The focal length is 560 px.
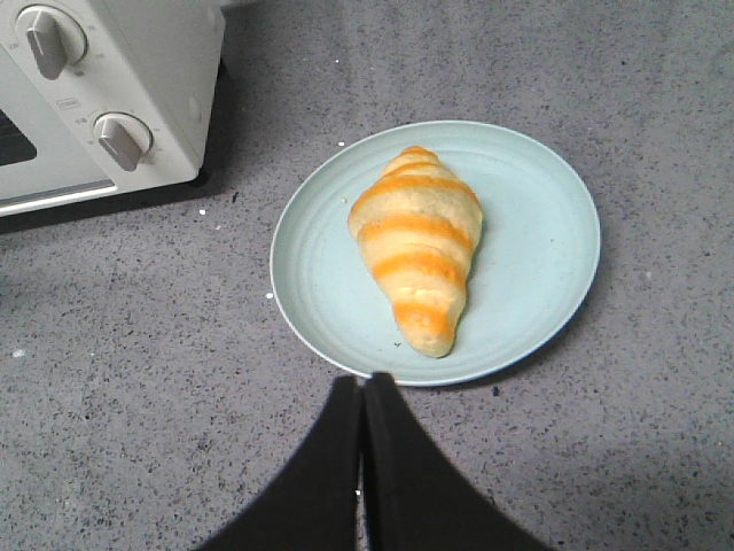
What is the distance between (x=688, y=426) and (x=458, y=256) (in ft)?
0.469

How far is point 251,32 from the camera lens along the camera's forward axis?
22.81 inches

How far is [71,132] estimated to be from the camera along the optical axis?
0.384 meters

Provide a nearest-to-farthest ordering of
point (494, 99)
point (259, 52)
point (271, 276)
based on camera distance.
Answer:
1. point (271, 276)
2. point (494, 99)
3. point (259, 52)

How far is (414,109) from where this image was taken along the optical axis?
0.457 metres

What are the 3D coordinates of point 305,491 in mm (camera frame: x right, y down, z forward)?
(-9, 30, 73)

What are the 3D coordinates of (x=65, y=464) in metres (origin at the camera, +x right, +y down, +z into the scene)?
(-0.180, 0.118, 0.333)

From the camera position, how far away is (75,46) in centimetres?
32.5

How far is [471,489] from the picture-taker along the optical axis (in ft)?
0.242

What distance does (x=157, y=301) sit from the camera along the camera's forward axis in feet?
1.291

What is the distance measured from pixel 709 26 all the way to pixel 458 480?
0.493 meters

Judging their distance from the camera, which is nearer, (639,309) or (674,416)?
(674,416)

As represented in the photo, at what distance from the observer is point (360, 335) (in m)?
0.342

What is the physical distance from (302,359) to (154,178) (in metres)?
0.183

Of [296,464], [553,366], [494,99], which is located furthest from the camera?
[494,99]

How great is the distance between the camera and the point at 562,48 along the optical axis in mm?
463

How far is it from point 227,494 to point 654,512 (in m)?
0.211

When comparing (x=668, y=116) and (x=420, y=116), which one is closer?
(x=668, y=116)

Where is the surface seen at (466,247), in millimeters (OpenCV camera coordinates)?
(56, -10, 333)

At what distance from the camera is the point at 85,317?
0.398 m

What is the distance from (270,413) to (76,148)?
0.232m

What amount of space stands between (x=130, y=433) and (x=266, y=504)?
0.999 feet

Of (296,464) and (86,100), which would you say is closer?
(296,464)
